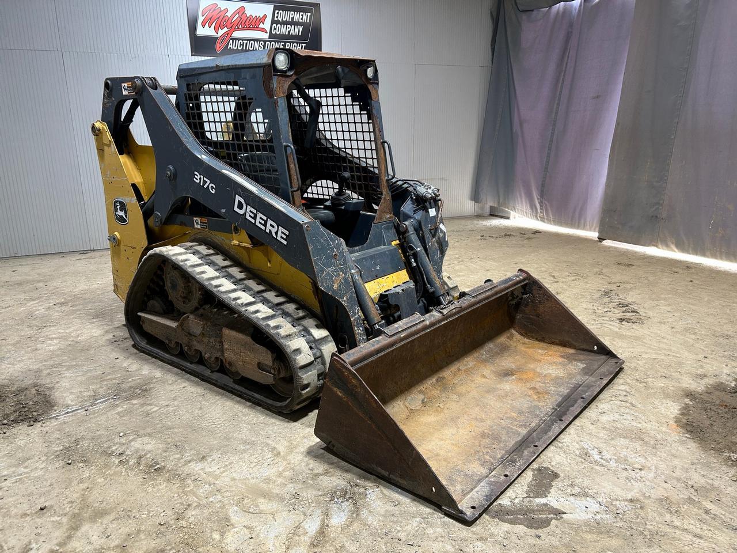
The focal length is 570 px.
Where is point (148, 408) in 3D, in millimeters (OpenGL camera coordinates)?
(-1276, -764, -3303)

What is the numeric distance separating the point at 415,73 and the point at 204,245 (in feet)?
20.2

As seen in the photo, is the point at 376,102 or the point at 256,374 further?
the point at 376,102

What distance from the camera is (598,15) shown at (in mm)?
7855

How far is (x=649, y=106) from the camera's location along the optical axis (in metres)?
7.08

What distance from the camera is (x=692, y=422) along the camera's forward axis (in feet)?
10.3

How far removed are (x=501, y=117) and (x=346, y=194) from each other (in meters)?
6.21

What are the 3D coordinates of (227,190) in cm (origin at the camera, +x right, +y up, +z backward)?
(-85, 51, -341)

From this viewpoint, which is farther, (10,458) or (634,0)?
(634,0)

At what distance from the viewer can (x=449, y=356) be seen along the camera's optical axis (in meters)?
3.42

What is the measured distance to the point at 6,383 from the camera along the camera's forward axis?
3.63 meters

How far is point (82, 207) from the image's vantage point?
716 cm

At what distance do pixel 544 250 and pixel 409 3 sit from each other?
4.30 m

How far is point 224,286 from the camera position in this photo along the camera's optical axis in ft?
10.9

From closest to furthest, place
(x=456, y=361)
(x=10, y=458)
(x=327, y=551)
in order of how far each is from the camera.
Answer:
(x=327, y=551)
(x=10, y=458)
(x=456, y=361)

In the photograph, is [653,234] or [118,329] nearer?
[118,329]

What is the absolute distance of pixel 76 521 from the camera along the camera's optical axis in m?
2.36

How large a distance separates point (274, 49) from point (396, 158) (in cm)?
587

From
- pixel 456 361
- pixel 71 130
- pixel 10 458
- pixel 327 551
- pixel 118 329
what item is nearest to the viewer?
pixel 327 551

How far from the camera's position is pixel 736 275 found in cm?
623

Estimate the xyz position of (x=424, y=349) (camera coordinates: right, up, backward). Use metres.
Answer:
(0.31, -0.41, -3.20)

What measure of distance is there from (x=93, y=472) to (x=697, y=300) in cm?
517

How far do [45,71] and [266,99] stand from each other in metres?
4.73
